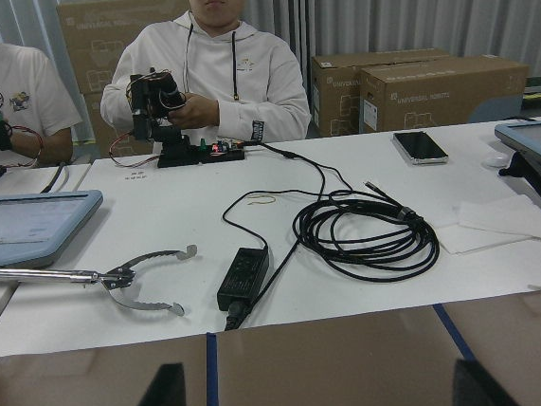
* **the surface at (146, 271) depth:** 669 millimeters
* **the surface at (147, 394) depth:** 124 millimeters
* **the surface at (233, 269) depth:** 611 millimeters
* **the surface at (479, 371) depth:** 131 millimeters
